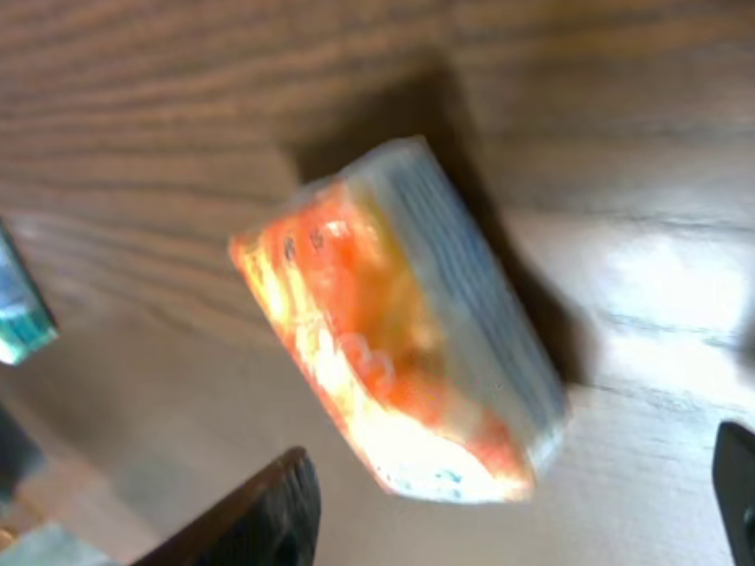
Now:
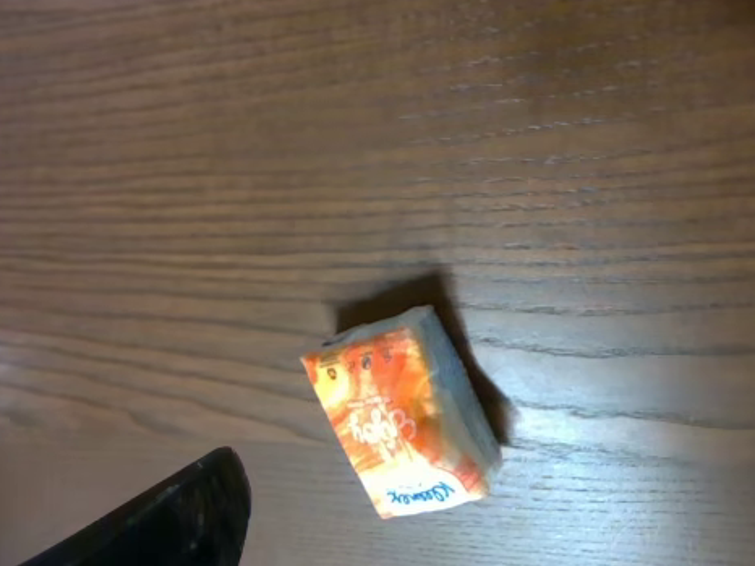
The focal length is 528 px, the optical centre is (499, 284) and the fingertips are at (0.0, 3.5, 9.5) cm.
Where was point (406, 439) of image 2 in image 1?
[373, 385]
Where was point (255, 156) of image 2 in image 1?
out of view
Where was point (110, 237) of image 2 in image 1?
[32, 74]
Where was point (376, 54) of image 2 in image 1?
out of view
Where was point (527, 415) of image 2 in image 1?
[622, 339]
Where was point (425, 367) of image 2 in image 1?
[398, 257]
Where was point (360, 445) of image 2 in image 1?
[320, 385]
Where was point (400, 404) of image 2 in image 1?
[356, 325]
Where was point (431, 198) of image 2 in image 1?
out of view
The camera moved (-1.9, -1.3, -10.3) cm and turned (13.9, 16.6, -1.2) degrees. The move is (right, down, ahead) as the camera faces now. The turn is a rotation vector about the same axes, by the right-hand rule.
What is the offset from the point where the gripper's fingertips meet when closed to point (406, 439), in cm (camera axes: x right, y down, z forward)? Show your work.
In image 1: (373, 385)
Lens distortion: small
Without the rotation = (373, 385) rotated by (-13.9, -16.6, 1.2) degrees = (168, 547)
Parallax in x = 168 - 406 = -238 px
Pixels from centre = 168 - 499 = -331 px
Depth = (focal length * move right - pixels from centre * move ahead) / parallax = (528 * (-1.9) - (-331) * (-10.3)) / (-238) = (-1003.2 - 3409.3) / (-238) = -4412.5 / (-238) = 18.5 cm
Right of the camera = (x - centre x) * depth / focal length = (406 - 499) * 18.5 / 528 = -3.3 cm
Down from the camera = (y - centre y) * depth / focal length = (439 - 284) * 18.5 / 528 = 5.4 cm
From the fingertips = (right, down, depth) - fingertips = (-3.3, 5.4, 18.5) - (0.0, 3.5, 9.5) = (-3.3, 1.9, 9.0) cm
Between the fingers? no
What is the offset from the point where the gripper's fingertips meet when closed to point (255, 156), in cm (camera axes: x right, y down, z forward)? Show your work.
In image 1: out of view, so can't triangulate
Depth: about 20.6 cm
Right of the camera = (x - centre x) * depth / focal length = (255 - 499) * 20.6 / 528 = -9.5 cm
Down from the camera = (y - centre y) * depth / focal length = (156 - 284) * 20.6 / 528 = -5.0 cm
From the fingertips = (right, down, depth) - fingertips = (-9.5, -5.0, 20.6) - (0.0, 3.5, 9.5) = (-9.5, -8.5, 11.1) cm
Between the fingers? no
